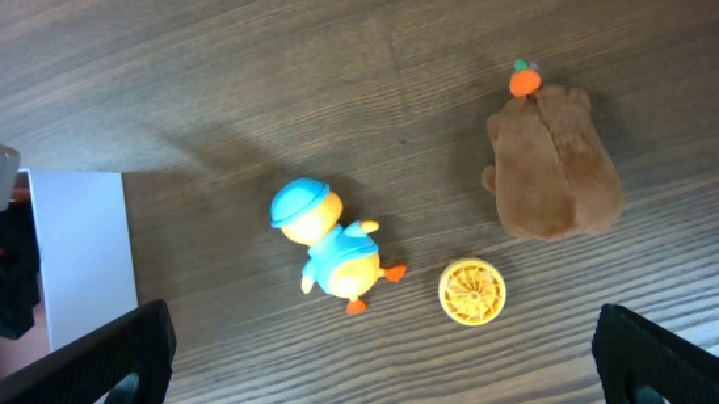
### Give the straight-line distance between the plush toy at (x=553, y=180) and the tool tip. Report lengths in centimetres. No need to be exact.
~20 centimeters

